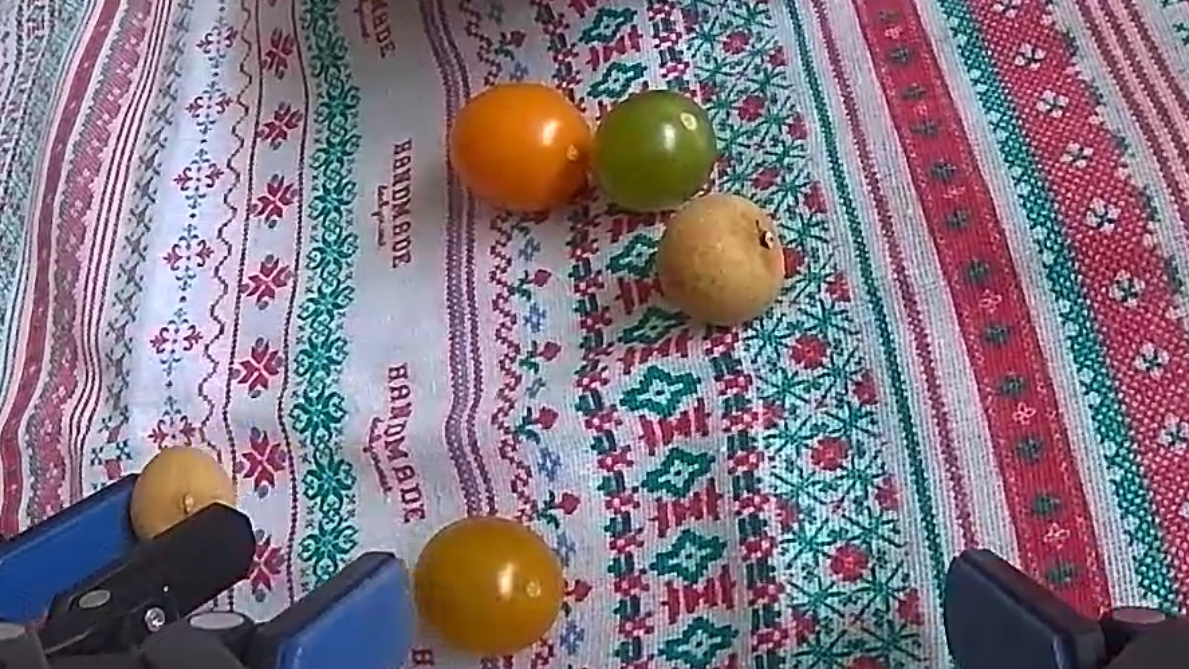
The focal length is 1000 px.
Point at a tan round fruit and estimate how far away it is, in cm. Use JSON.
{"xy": [719, 262], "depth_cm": 18.9}
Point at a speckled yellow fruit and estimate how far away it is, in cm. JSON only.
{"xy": [182, 479], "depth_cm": 20.6}
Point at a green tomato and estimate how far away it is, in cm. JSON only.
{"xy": [652, 140], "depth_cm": 20.9}
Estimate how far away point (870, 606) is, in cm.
17.0
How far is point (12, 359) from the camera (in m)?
0.314
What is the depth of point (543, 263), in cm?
23.0
